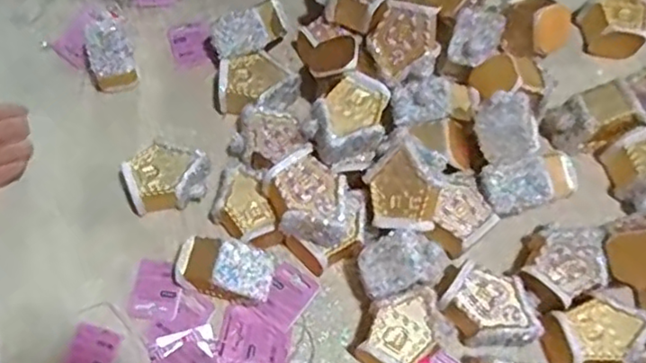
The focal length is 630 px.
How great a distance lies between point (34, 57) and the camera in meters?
0.697

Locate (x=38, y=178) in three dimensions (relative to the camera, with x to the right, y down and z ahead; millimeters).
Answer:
(-304, -3, 642)

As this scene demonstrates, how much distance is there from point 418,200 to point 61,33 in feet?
1.501

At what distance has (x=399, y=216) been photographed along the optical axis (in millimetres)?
576

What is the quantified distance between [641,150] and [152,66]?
512 millimetres

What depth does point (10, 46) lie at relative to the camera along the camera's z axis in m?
0.700

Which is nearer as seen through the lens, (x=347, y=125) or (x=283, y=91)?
(x=347, y=125)

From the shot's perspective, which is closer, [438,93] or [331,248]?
[331,248]

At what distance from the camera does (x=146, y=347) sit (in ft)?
1.857

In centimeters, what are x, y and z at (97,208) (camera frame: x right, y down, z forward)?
(-23.6, 2.8, 63.6)

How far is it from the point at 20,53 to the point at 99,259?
0.913 ft

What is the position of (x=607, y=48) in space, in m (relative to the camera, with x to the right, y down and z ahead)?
(0.314, -0.150, 0.759)

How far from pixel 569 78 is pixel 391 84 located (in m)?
0.250

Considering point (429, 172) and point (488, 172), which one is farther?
point (488, 172)

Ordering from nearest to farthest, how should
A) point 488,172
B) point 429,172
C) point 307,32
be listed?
point 429,172 → point 488,172 → point 307,32

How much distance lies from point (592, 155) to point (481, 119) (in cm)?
14.7

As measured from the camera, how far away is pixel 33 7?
728mm

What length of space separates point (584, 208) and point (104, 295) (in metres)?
0.482

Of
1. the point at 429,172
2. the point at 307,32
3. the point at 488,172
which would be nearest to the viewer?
the point at 429,172

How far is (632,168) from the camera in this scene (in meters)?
0.664

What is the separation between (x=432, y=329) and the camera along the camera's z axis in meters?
0.562

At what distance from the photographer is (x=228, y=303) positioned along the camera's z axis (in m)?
0.597

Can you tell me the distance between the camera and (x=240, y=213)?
59.3 cm
